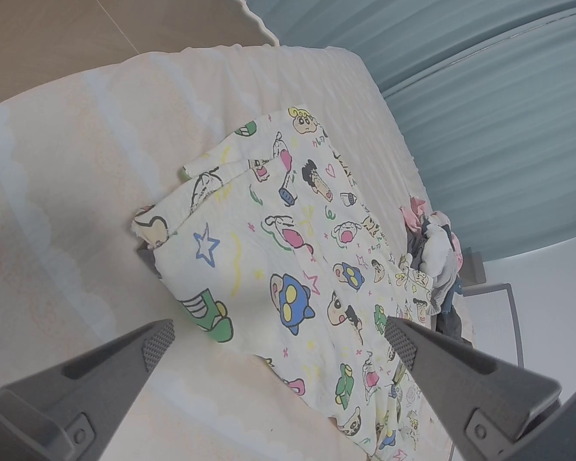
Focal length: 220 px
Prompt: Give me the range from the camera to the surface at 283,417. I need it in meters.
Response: 0.156

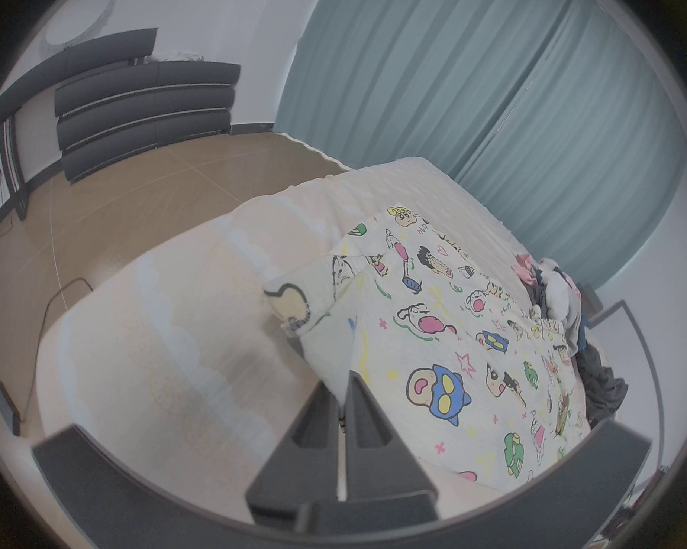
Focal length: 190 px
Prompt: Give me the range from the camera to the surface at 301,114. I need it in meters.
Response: 1.366

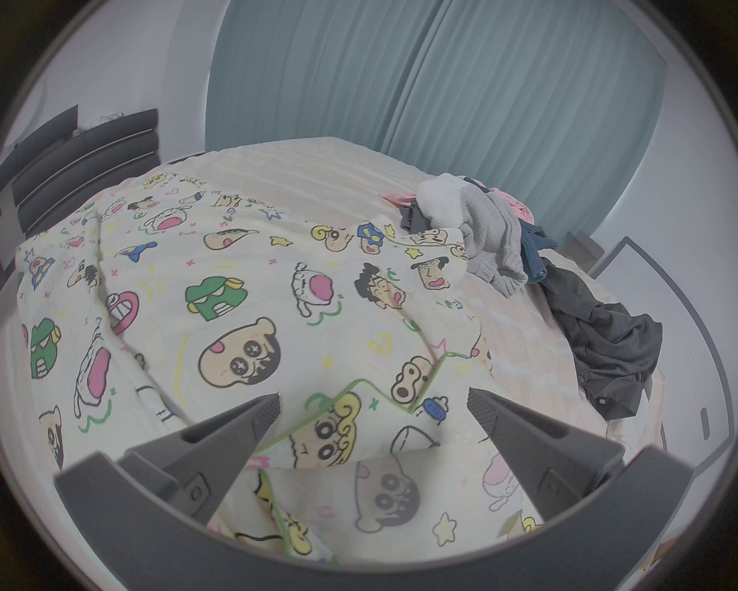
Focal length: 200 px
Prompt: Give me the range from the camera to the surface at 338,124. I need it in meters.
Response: 1.059

